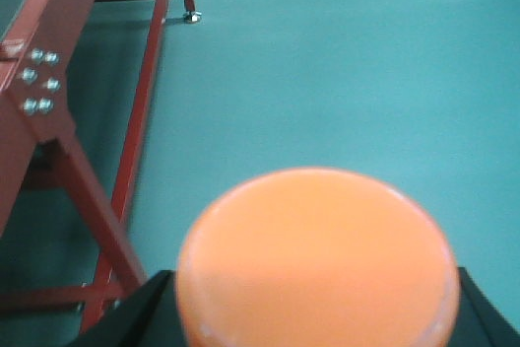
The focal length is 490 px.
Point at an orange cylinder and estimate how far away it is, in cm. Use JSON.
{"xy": [317, 273], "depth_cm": 9.5}
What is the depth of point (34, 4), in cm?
68.8
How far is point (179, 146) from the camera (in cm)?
154.8
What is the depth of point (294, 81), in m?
1.774
